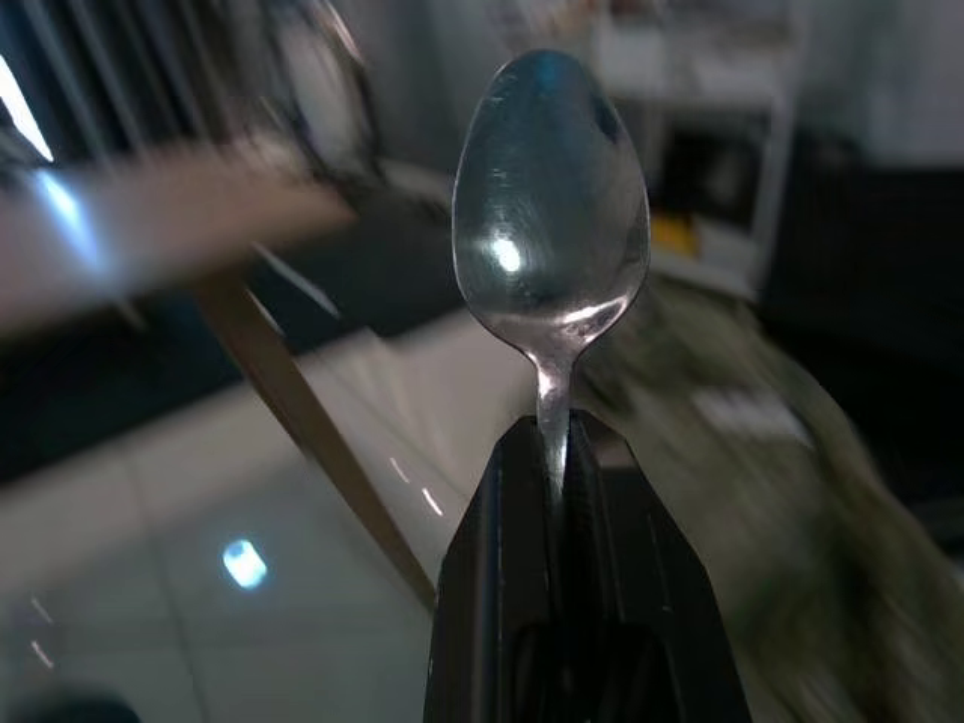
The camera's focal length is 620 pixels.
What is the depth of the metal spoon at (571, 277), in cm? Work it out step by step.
Physical size ≈ 3.8 cm
Opposite edges: (457, 277), (643, 277)
Size in pixels = 643 - 457 = 186 px
Depth = focal length · physical size / size in pixels = 620 · 3.8 / 186 = 12.7 cm
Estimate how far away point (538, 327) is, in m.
0.119
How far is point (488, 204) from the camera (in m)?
0.127
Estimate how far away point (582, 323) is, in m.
0.120
